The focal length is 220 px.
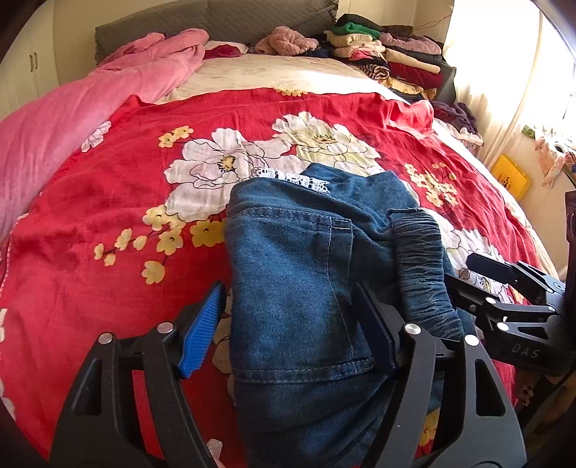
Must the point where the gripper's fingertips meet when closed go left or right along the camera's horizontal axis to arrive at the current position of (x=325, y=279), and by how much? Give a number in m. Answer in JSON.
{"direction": "right", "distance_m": 0.022}

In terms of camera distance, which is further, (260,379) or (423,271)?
(423,271)

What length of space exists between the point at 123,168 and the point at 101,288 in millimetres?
150

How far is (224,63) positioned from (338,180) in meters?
1.161

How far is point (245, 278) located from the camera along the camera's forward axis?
0.110 m

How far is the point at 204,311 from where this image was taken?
0.087 metres

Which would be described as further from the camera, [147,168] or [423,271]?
[147,168]

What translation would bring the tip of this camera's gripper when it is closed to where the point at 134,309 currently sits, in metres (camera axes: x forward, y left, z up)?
(0.002, 0.117, -0.026)

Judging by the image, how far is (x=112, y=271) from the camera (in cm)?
15.0

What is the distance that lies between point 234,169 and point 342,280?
0.170 meters

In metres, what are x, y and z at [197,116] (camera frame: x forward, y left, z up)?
(0.311, 0.149, 0.187)

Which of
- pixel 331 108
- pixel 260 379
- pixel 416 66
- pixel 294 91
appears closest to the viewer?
pixel 260 379

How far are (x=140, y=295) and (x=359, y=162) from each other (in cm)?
28.4

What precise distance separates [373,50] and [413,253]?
170.4cm

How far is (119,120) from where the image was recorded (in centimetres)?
33.9

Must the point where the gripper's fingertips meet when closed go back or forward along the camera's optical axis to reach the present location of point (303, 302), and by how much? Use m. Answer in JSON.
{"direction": "back", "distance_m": 0.025}

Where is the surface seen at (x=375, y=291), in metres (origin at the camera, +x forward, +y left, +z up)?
(0.118, -0.050, -0.035)

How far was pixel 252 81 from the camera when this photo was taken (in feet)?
1.932

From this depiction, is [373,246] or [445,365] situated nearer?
[445,365]

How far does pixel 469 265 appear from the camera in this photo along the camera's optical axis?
0.165 meters

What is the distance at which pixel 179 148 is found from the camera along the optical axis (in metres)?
0.239

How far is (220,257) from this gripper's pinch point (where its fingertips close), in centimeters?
6.6

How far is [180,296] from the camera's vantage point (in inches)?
5.70

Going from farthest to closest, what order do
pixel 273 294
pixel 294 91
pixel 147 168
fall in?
1. pixel 294 91
2. pixel 147 168
3. pixel 273 294

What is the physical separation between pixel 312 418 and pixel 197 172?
0.237m

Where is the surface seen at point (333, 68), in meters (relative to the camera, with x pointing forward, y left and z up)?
(0.930, -0.239, 0.853)

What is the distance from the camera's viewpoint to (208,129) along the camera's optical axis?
0.264m
